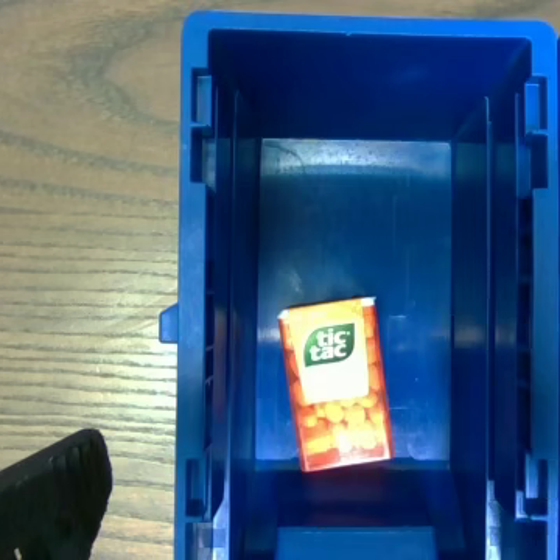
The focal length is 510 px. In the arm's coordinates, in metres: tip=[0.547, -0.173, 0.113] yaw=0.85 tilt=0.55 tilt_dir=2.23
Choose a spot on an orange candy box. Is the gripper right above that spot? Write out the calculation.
Orange candy box: at (338, 386)
Spot straight below the gripper: (328, 394)
Offset right in the image ≈ 0.003 m
Offset up in the image ≈ 0.003 m
Image right, in the arm's axes = (cos(yaw), sin(yaw)) = (cos(0.85), sin(0.85)) = (0.660, 0.751)
Image up, in the arm's axes = (-sin(yaw), cos(yaw)) = (-0.751, 0.660)
Move = offset right · image right + offset up · image up = 0.003 · (0.660, 0.751) + 0.003 · (-0.751, 0.660) = (0.000, 0.004) m
Goal = tip + move = (0.547, -0.173) + (0.000, 0.004) = (0.547, -0.169) m
Length of the move = √(0.000² + 0.004²) = 0.004 m
Lined up (within 0.02 m)? 0.004 < 0.02, so yes
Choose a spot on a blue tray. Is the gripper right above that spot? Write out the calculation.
Blue tray: at (549, 185)
Spot straight below the gripper: (328, 394)
Offset right in the image ≈ 0.054 m
Offset up in the image ≈ 0.063 m
Image right, in the arm's axes = (cos(yaw), sin(yaw)) = (cos(0.85), sin(0.85)) = (0.660, 0.751)
Image up, in the arm's axes = (-sin(yaw), cos(yaw)) = (-0.751, 0.660)
Move = offset right · image right + offset up · image up = 0.054 · (0.660, 0.751) + 0.063 · (-0.751, 0.660) = (-0.012, 0.082) m
Goal = tip + move = (0.547, -0.173) + (-0.012, 0.082) = (0.535, -0.091) m
Length of the move = √((-0.012)² + 0.082²) = 0.083 m
Lined up (within 0.02 m)? 0.083 ≥ 0.02, so no
